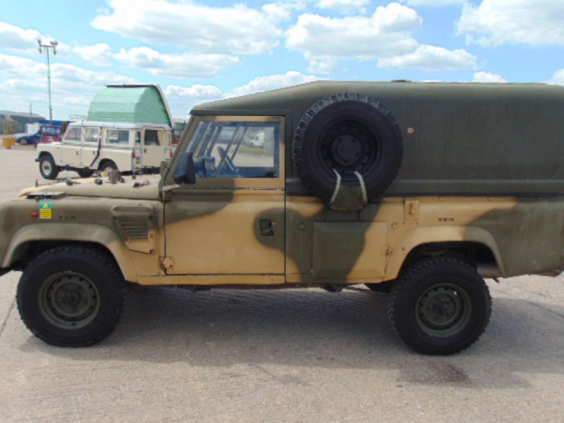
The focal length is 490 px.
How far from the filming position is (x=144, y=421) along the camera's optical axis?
3134 mm

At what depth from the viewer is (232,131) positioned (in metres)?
4.06

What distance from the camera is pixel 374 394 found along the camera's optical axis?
3.50 metres

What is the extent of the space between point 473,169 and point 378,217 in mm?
883

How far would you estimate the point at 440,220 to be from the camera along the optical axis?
13.4 ft

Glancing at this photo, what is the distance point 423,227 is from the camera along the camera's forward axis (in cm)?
409

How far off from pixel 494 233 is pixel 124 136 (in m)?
16.0

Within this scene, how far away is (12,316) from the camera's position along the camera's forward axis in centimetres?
483

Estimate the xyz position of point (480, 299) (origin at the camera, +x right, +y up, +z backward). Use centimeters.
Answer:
(166, -73, -411)

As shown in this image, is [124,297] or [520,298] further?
[520,298]

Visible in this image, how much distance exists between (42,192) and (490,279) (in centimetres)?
562

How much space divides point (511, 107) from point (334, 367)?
8.40ft

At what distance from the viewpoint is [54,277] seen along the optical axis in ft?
13.6

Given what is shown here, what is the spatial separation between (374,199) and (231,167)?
1208mm

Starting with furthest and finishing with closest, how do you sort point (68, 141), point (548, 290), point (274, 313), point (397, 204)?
point (68, 141) > point (548, 290) > point (274, 313) > point (397, 204)

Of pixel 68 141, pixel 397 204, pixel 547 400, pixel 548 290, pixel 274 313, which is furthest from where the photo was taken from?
pixel 68 141

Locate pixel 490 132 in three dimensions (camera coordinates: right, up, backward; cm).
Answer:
(171, 65, -405)

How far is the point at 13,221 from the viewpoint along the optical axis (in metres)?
4.09

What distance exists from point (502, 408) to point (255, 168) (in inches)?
100

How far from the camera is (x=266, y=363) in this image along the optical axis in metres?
3.94

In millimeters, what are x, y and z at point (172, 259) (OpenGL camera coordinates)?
(-908, -402, -4119)

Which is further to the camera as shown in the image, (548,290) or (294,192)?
(548,290)

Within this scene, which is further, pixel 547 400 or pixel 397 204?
pixel 397 204
